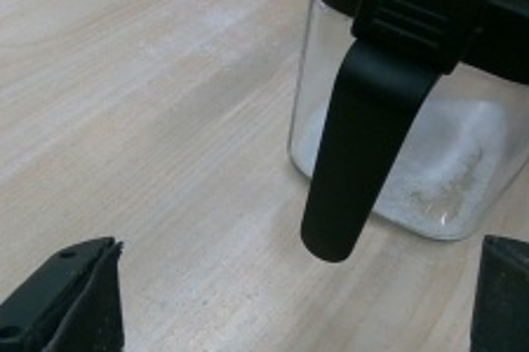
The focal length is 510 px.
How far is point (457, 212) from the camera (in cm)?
15.9
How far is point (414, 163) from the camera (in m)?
0.147
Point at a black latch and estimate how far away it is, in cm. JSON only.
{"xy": [353, 146], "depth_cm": 11.5}
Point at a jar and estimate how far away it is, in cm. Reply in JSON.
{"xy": [452, 160], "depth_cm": 14.2}
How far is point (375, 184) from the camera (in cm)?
11.9
